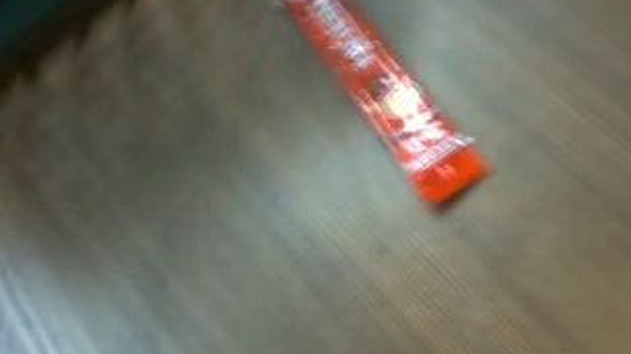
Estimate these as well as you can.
Q: The spot at (164, 185) — depth?
A: 35.2 centimetres
Q: From where the camera sits, does the spot at (510, 170) lie nearer than the spot at (37, 322)?
A: Yes
Q: Is the separation between the spot at (460, 27) and the camera under 70 centimetres?
A: Yes
Q: Distance from the spot at (164, 185) to the spot at (37, 322)?
A: 9.2 centimetres
Q: Answer this for the image: the spot at (148, 13) closer to the camera than the spot at (191, 225)?
A: No
Q: What's the distance to the spot at (288, 215) from the camera position?
A: 32.6 centimetres
